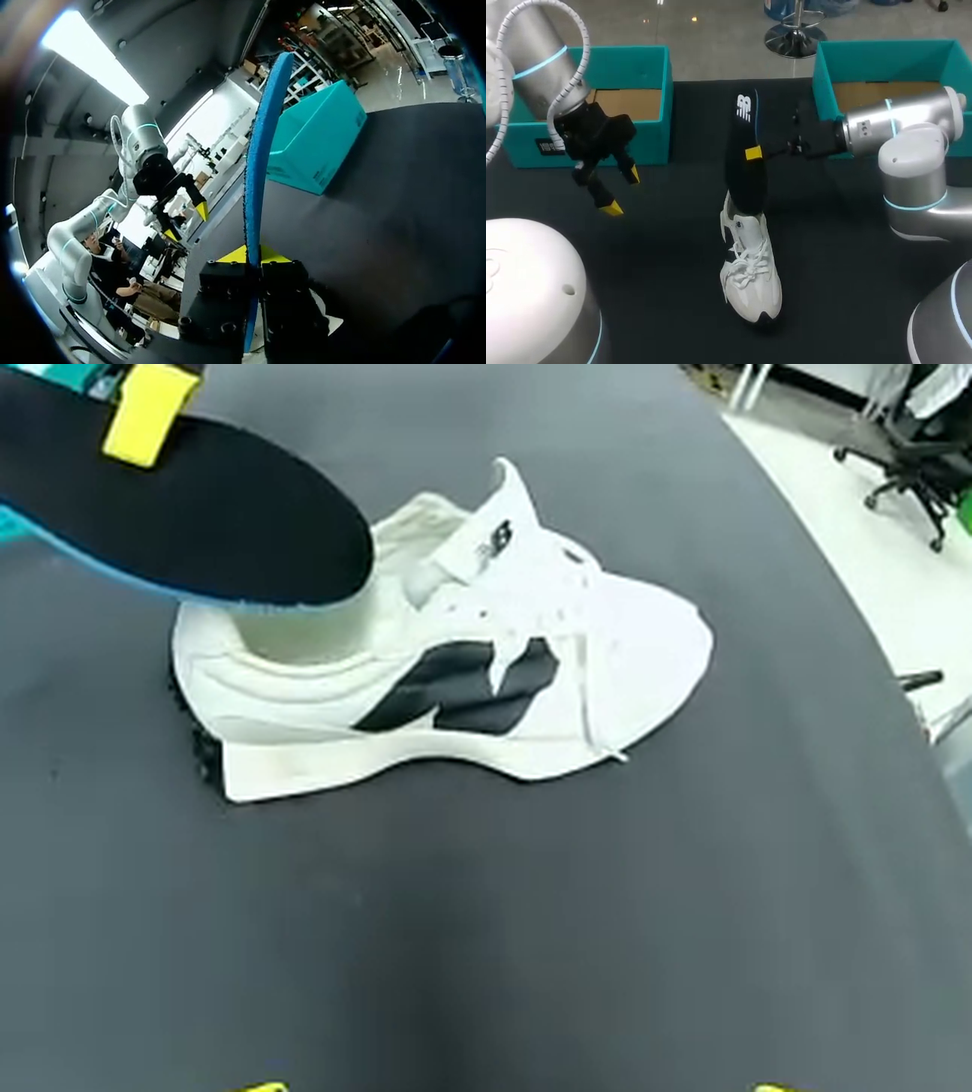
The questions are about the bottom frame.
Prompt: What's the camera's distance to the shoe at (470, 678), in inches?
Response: ~11.3 in.

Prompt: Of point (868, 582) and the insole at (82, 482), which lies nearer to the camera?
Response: The insole at (82, 482).

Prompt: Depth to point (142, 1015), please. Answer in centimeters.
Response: ~23.7 cm.

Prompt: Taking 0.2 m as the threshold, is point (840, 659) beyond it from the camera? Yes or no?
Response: Yes.

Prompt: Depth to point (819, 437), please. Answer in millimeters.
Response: ~2758 mm.

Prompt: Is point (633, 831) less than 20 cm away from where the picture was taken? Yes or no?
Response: No.

